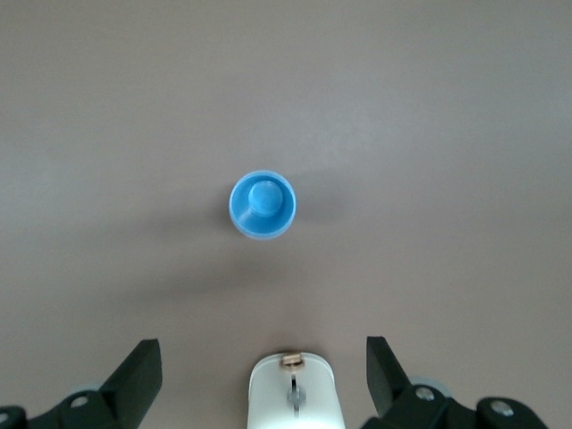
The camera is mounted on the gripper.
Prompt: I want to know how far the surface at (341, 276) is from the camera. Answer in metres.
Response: Around 0.547 m.

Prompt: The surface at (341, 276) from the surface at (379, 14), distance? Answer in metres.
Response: Around 0.389 m.

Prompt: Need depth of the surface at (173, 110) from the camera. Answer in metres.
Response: Around 0.511 m.

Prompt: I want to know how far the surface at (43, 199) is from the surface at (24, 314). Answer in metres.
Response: Around 0.189 m.

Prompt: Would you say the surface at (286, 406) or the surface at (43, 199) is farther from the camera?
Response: The surface at (43, 199).

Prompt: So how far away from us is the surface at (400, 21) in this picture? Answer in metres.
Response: Around 0.498 m.

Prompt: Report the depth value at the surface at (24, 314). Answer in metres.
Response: Around 0.547 m.

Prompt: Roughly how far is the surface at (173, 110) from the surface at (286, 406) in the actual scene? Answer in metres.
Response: Around 0.436 m.

